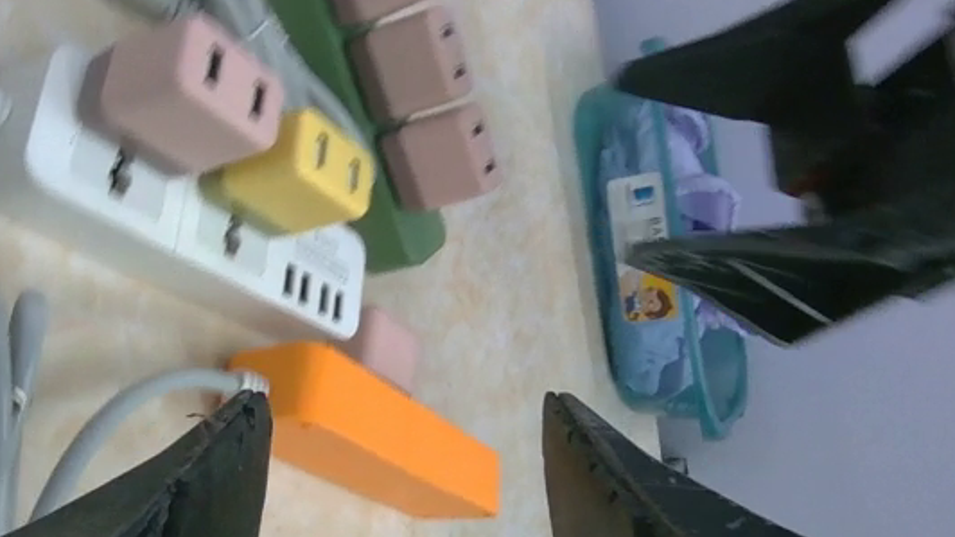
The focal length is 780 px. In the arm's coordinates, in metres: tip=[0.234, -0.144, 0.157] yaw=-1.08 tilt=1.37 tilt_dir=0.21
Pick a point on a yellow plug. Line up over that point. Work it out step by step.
Yellow plug: at (298, 189)
Where the gripper would land: (70, 460)
Offset right in the picture ~ 0.042 m
Offset up in the picture ~ 0.091 m
Picture right, in the arm's axes = (cos(yaw), sin(yaw)) = (cos(-1.08), sin(-1.08)) = (0.471, -0.882)
Picture up, in the arm's axes = (-sin(yaw), cos(yaw)) = (0.882, 0.471)
Move = offset right * picture right + offset up * picture up = 0.042 * (0.471, -0.882) + 0.091 * (0.882, 0.471) = (0.100, 0.006) m
Goal = tip + move = (0.234, -0.144) + (0.100, 0.006) = (0.334, -0.138) m
Distance to move = sqrt(0.100**2 + 0.006**2) = 0.100 m
Lined up to begin with (within 0.02 m)? 0.100 >= 0.02, so no
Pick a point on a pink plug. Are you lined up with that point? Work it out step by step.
Pink plug: at (182, 96)
Where the gripper would land: (70, 460)
Offset right in the picture ~ -0.012 m (as if seen from straight overhead; perspective puts the point's pixel right of the landing spot)
Offset up in the picture ~ 0.092 m
Picture right, in the arm's axes = (cos(yaw), sin(yaw)) = (cos(-1.08), sin(-1.08)) = (0.471, -0.882)
Picture up, in the arm's axes = (-sin(yaw), cos(yaw)) = (0.882, 0.471)
Move = offset right * picture right + offset up * picture up = -0.012 * (0.471, -0.882) + 0.092 * (0.882, 0.471) = (0.075, 0.054) m
Goal = tip + move = (0.234, -0.144) + (0.075, 0.054) = (0.309, -0.090) m
Distance to move = sqrt(0.075**2 + 0.054**2) = 0.092 m
Lined up (within 0.02 m)? 0.092 >= 0.02, so no
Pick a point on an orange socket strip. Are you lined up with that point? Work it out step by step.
Orange socket strip: at (361, 437)
Where the gripper would land: (70, 460)
Offset right in the picture ~ 0.109 m
Offset up in the picture ~ 0.023 m
Picture right, in the arm's axes = (cos(yaw), sin(yaw)) = (cos(-1.08), sin(-1.08)) = (0.471, -0.882)
Picture up, in the arm's axes = (-sin(yaw), cos(yaw)) = (0.882, 0.471)
Move = offset right * picture right + offset up * picture up = 0.109 * (0.471, -0.882) + 0.023 * (0.882, 0.471) = (0.072, -0.085) m
Goal = tip + move = (0.234, -0.144) + (0.072, -0.085) = (0.306, -0.229) m
Distance to move = sqrt(0.072**2 + (-0.085)**2) = 0.111 m
Lined up (within 0.02 m)? 0.111 >= 0.02, so no
